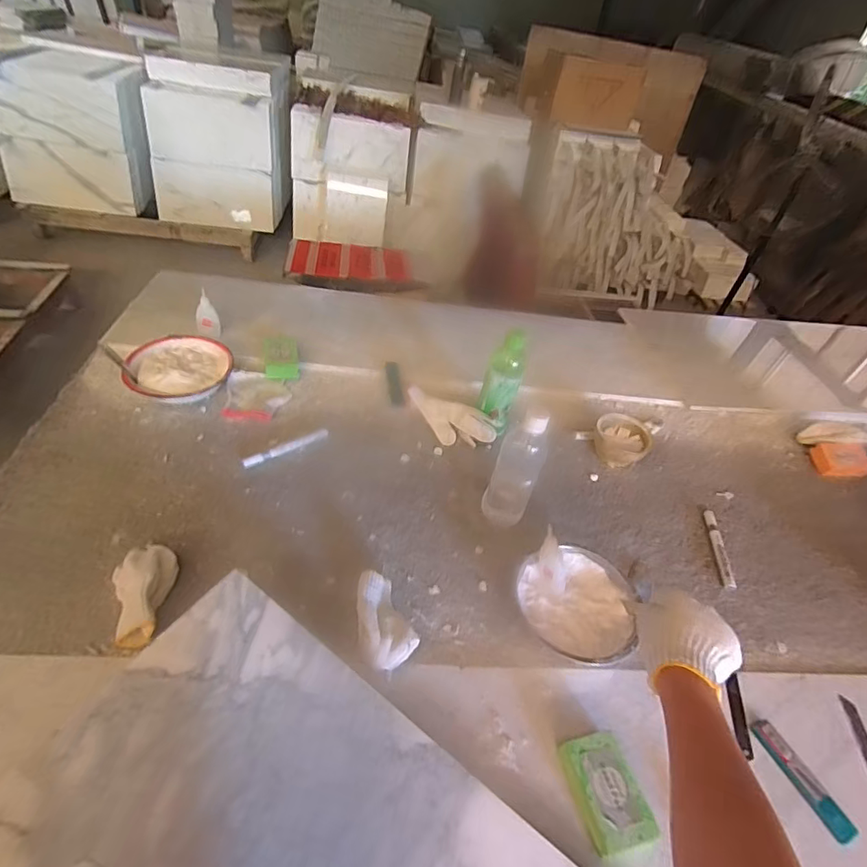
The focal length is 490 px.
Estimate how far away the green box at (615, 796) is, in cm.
48.5
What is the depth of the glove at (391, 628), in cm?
58.0
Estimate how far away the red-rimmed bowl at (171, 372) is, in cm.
84.0
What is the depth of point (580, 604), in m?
0.599
